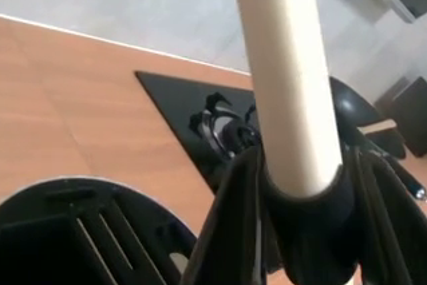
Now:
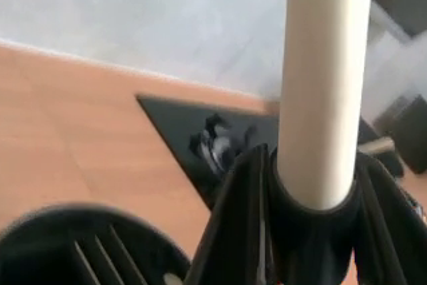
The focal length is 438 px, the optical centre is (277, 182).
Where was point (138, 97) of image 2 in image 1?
[137, 73]
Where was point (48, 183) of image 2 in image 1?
[46, 160]
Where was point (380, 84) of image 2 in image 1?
[382, 65]
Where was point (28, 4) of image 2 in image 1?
out of view
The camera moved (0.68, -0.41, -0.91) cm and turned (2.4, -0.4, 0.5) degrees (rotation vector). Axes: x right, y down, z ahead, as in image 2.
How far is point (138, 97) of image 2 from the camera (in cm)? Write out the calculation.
In image 1: (137, 73)
Lens distortion: small
With the camera's turn undone = (137, 73) rotated by (-2.4, 0.4, -0.5) degrees = (141, 94)
Disparity in x = 141 − 138 = 3 px, too small to triangulate
Estimated depth ≈ 77.1 cm
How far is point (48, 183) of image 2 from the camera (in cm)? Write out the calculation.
In image 1: (46, 160)
Lens distortion: small
With the camera's turn undone = (46, 160) rotated by (-2.4, 0.4, -0.5) degrees = (50, 180)
Disparity in y = 180 − 183 = -3 px, too small to triangulate
Estimated depth ≈ 52.4 cm
